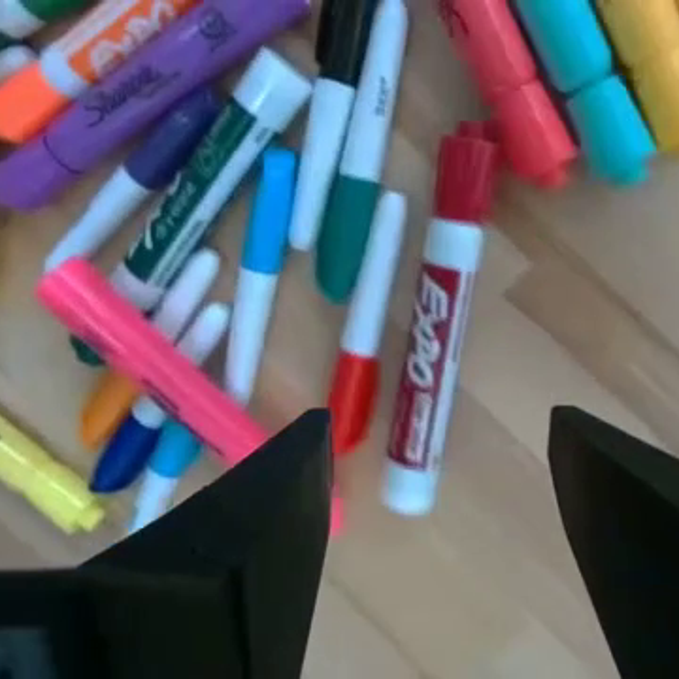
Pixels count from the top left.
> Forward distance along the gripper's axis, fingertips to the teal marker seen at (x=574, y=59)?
7.9 centimeters.
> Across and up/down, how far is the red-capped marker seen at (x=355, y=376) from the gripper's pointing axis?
The in-plane displacement from the gripper axis to the red-capped marker seen at (x=355, y=376) amounts to 2.4 centimeters left and 2.5 centimeters down.
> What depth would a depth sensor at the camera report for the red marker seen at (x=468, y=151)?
That's 16.9 centimeters.
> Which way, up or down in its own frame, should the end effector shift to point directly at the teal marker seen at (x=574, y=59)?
For pointing at the teal marker seen at (x=574, y=59), the required vertical shift in the gripper's frame is up.
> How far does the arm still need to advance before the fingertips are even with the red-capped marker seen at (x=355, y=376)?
It's 8.3 centimeters.
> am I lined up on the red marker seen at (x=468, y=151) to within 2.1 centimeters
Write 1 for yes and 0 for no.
0
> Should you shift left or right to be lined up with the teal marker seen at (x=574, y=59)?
The teal marker seen at (x=574, y=59)? right.
